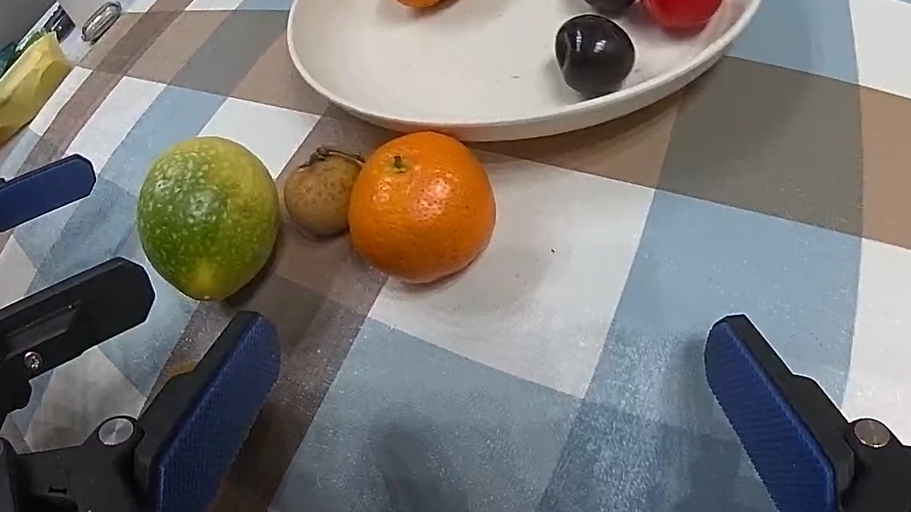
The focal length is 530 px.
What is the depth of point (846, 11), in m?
0.176
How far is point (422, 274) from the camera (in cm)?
13.4
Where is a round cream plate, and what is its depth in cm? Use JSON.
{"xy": [468, 69], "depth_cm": 19.4}
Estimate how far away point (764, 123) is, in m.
0.155
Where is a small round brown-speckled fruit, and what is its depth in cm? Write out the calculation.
Pixel: (316, 192)
Opposite edges: (309, 234), (329, 148)
Size in pixels = √((329 - 309)² + (234 - 148)²) = 88 px
Physical size ≈ 2.7 cm
Depth = focal length · physical size / size in pixels = 530 · 2.7 / 88 = 16.3 cm
